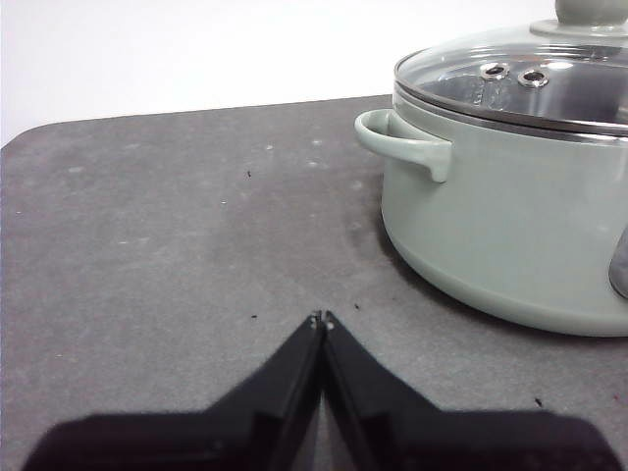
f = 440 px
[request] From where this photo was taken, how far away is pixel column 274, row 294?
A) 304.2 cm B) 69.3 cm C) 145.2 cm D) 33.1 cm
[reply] D
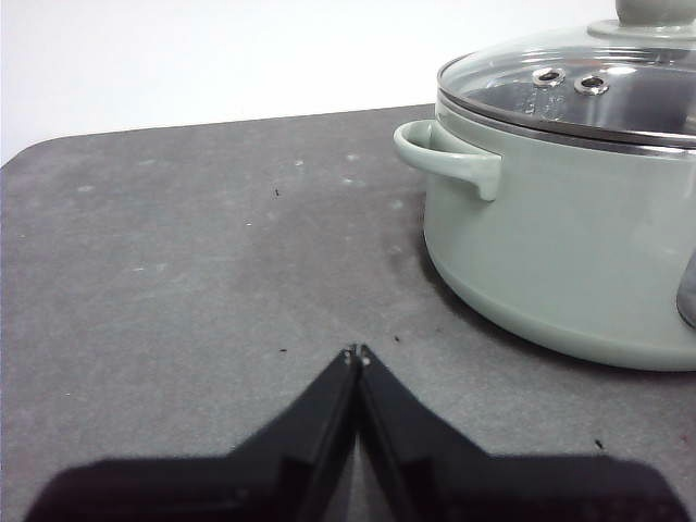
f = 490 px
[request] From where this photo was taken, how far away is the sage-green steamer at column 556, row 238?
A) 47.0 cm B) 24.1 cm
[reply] B
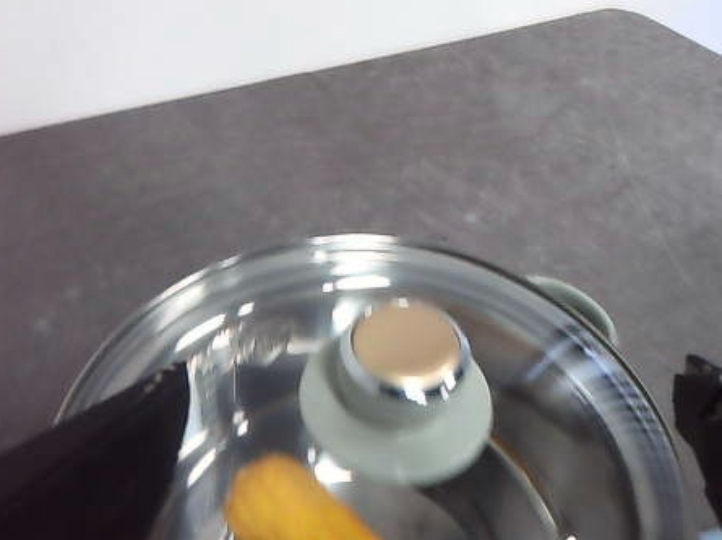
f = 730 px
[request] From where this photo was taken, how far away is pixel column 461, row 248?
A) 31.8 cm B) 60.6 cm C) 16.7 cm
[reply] B
